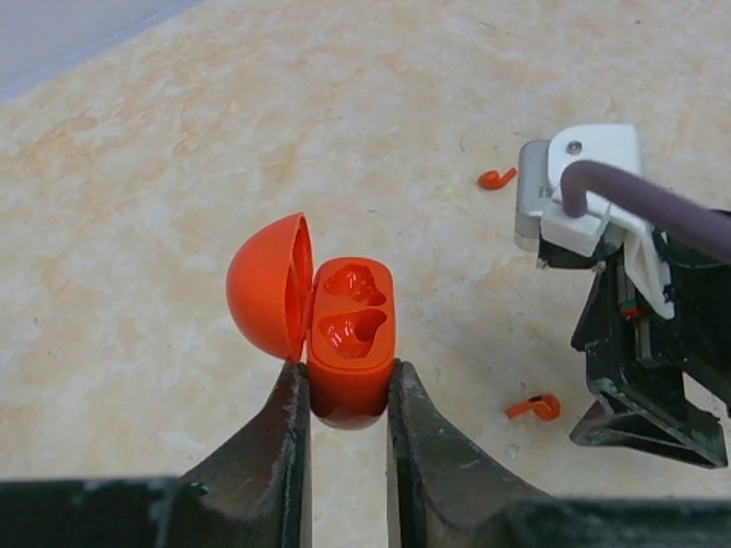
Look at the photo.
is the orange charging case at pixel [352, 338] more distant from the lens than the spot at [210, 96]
No.
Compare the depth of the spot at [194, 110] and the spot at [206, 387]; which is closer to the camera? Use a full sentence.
Between the spot at [194, 110] and the spot at [206, 387], the lens is nearest to the spot at [206, 387].
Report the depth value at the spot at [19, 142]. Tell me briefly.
The camera is separated from the spot at [19, 142] by 52.1cm.
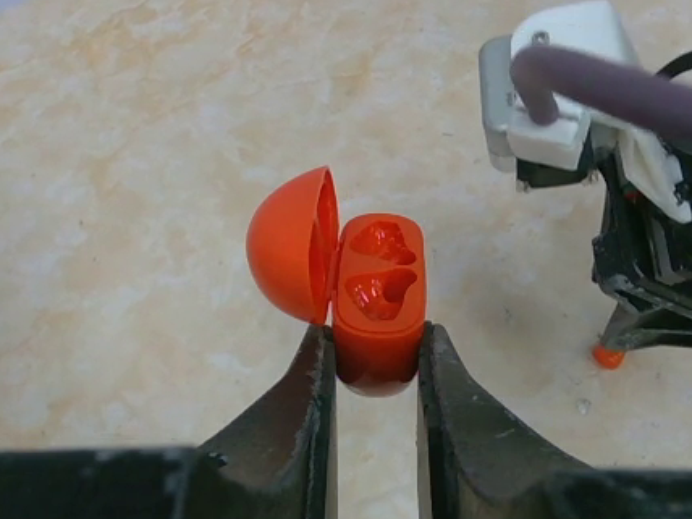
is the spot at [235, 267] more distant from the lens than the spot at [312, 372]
Yes.
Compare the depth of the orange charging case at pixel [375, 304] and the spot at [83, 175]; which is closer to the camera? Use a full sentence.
Between the orange charging case at pixel [375, 304] and the spot at [83, 175], the lens is nearest to the orange charging case at pixel [375, 304].
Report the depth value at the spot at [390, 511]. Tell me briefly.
The camera is separated from the spot at [390, 511] by 32.1cm.
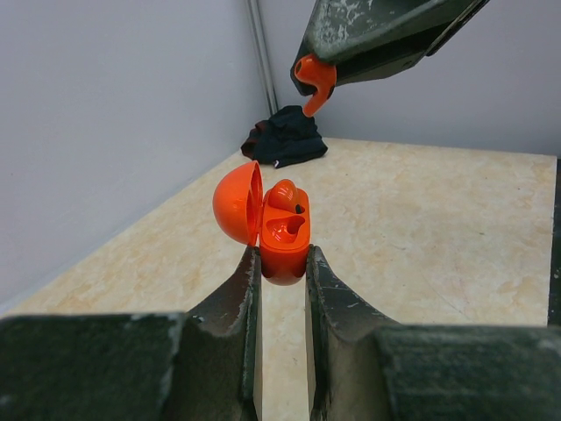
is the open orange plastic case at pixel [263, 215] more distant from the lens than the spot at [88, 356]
Yes.
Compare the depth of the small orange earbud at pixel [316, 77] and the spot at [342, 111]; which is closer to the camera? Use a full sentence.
Between the small orange earbud at pixel [316, 77] and the spot at [342, 111], the lens is nearest to the small orange earbud at pixel [316, 77].
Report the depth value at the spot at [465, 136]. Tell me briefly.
The camera is separated from the spot at [465, 136] by 75.6cm.
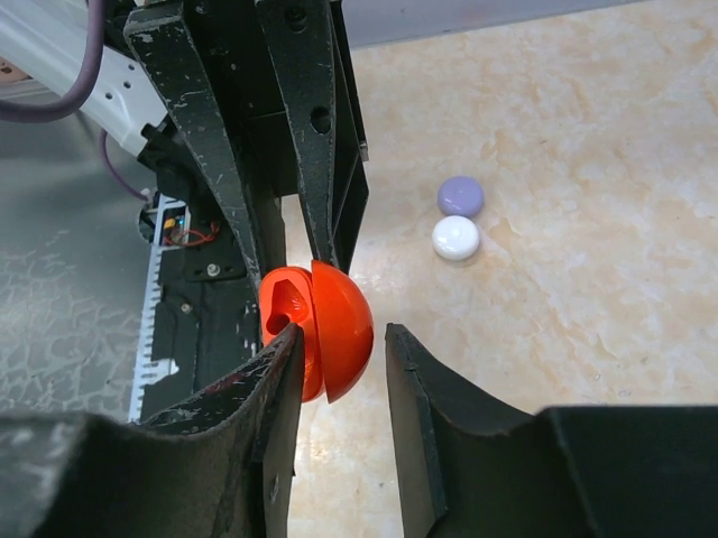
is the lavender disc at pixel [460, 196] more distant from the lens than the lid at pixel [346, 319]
Yes.
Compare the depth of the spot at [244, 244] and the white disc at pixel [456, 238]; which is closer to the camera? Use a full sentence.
Between the spot at [244, 244] and the white disc at pixel [456, 238], the lens is nearest to the spot at [244, 244].
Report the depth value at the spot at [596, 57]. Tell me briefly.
The camera is separated from the spot at [596, 57] by 55.8cm.
